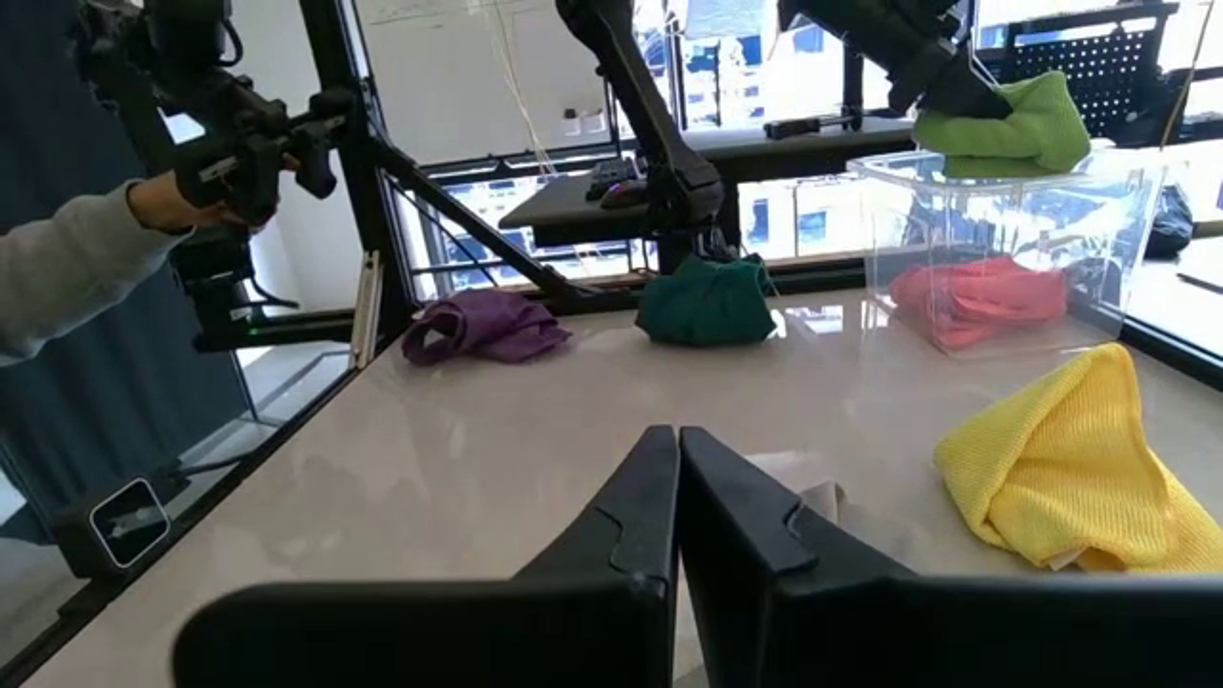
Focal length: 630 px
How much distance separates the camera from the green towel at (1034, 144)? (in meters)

Looks like 0.497 m.

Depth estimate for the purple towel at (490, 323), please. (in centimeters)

Approximately 64.4 cm.

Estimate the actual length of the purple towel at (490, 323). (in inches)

I'd put the purple towel at (490, 323) at 6.0 in.

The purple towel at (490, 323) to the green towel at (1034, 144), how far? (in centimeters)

Best guess: 50.9 cm.

